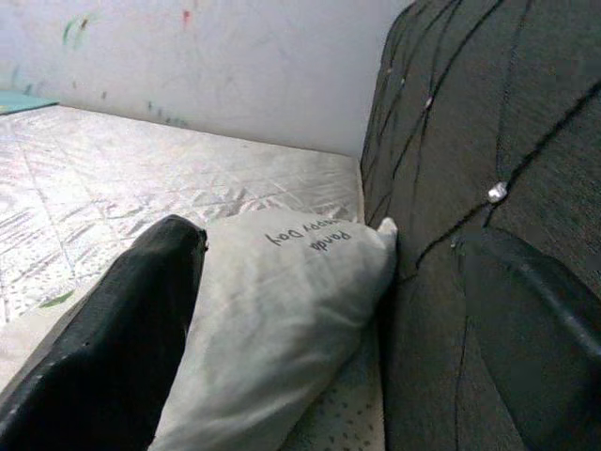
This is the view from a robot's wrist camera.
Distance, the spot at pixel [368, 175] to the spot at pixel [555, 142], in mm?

797 mm

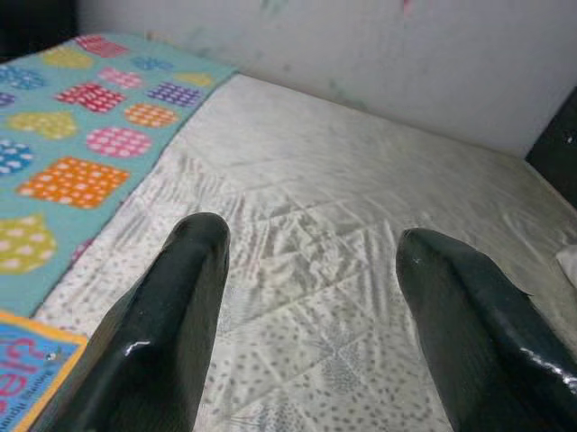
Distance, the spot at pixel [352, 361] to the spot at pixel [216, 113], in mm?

734 mm

